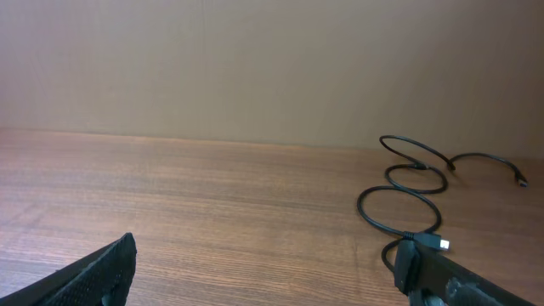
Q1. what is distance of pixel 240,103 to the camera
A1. 61.1 centimetres.

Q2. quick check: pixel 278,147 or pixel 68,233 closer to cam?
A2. Pixel 68,233.

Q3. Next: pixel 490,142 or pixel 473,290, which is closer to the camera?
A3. Pixel 473,290.

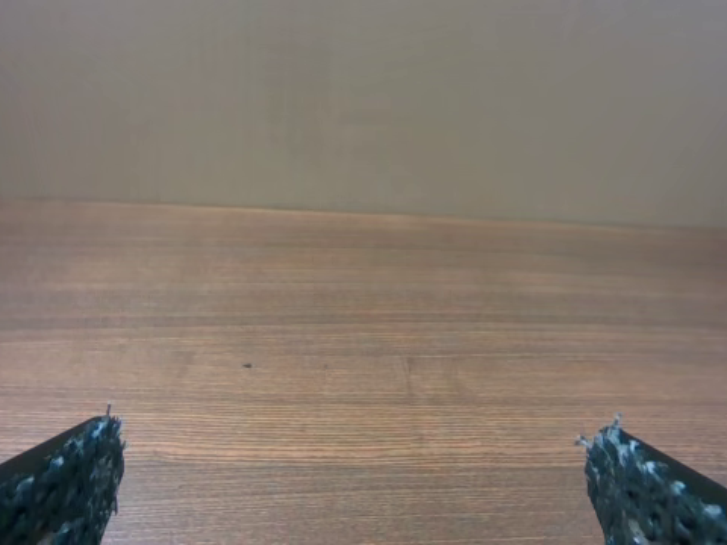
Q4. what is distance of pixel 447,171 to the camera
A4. 60.9 centimetres.

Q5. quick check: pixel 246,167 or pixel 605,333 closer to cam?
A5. Pixel 605,333.

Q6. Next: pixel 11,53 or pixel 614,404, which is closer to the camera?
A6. Pixel 614,404.

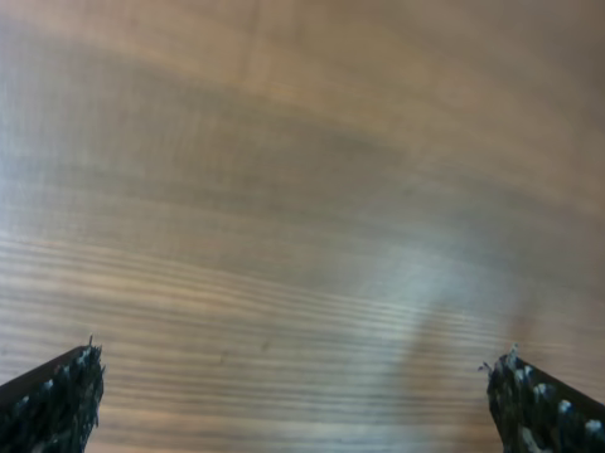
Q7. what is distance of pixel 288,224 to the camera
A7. 29.2 centimetres.

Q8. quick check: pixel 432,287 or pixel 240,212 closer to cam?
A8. Pixel 240,212.

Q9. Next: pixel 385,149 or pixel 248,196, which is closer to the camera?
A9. Pixel 248,196.

